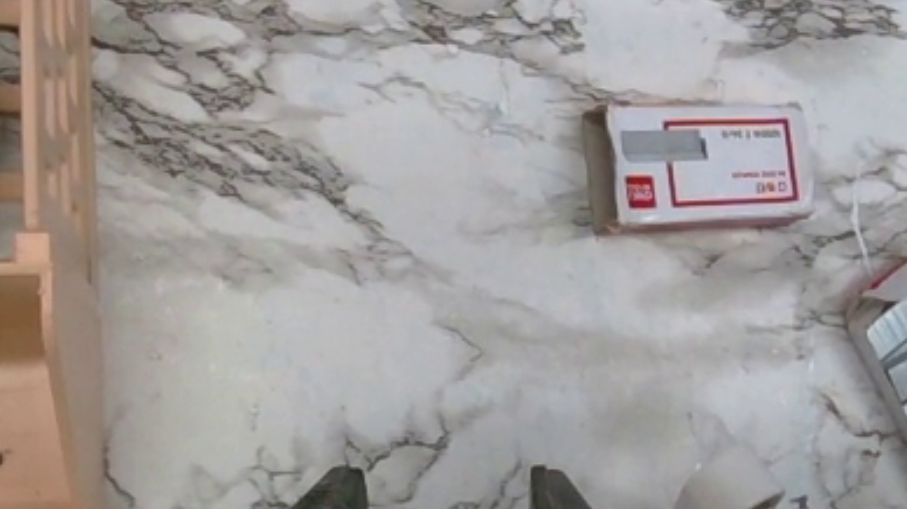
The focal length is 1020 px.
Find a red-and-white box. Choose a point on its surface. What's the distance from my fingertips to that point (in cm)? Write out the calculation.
Where the fingertips would meet: pixel (446, 490), depth ~ 14.9 cm
Red-and-white box: pixel (695, 164), depth ~ 31.1 cm
Forward = object depth - fingertip depth = 31.1 - 14.9 = 16.2 cm
Right of the fingertips ~ 6.8 cm
Down from the fingertips ~ -7.9 cm
Total distance = sqrt(forward**2 + right**2 + down**2) = sqrt(16.2**2 + 6.8**2 + (-7.9)**2) = 19.3 cm
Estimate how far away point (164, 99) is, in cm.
28.5
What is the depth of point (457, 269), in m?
0.304
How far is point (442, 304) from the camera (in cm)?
30.2
